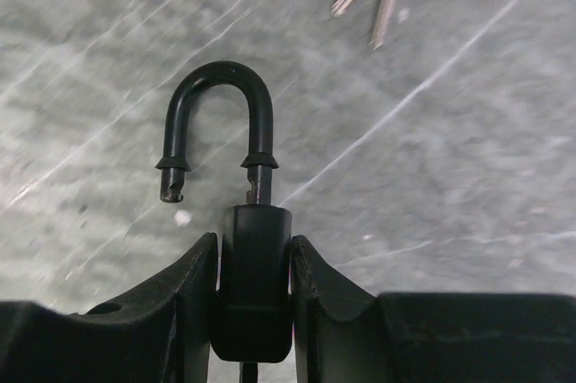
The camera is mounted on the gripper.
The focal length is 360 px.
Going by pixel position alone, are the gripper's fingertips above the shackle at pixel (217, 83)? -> No.
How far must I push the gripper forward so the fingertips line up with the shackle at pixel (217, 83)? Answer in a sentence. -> That'd be 3.8 centimeters.
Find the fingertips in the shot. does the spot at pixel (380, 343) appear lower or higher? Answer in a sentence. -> In the shot, the spot at pixel (380, 343) appears lower than the fingertips.
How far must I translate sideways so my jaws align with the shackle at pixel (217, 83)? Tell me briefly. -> Probably 1.4 centimeters left.
